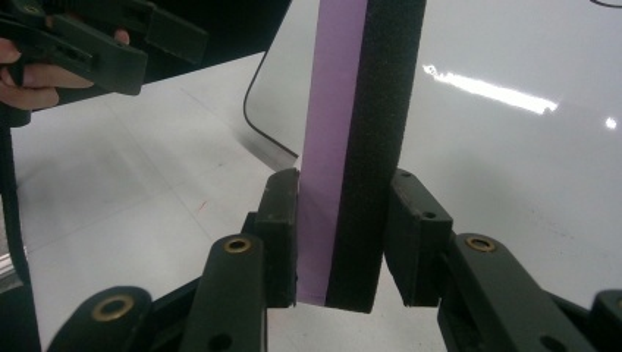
est. distance the purple eraser at [358, 132] to pixel [574, 151] = 14.4 cm.
d_depth(pixel [197, 254], pixel [360, 332]) = 4.5 cm.
pixel [57, 115] farther than the purple eraser at [358, 132] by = 30.8 cm.
